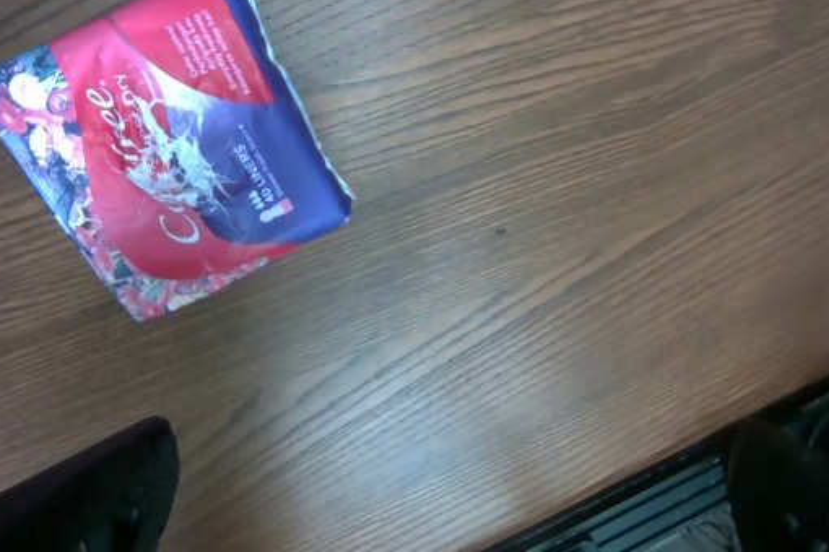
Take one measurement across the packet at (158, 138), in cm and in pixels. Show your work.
Actual size ≈ 12.5 cm
Edges: (99, 19), (229, 281)
Apparent size = √((229 − 99)² + (281 − 19)²) = 292 px
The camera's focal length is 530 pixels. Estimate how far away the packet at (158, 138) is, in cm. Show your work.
Depth = focal length × actual size ÷ apparent size = 530 × 12.5 ÷ 292 = 22.7 cm
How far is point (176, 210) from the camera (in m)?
0.244
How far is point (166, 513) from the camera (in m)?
0.095
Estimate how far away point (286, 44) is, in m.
0.290
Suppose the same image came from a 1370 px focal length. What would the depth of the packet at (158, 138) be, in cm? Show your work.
Depth = focal length × actual size ÷ apparent size = 1370 × 12.5 ÷ 292 = 58.6 cm
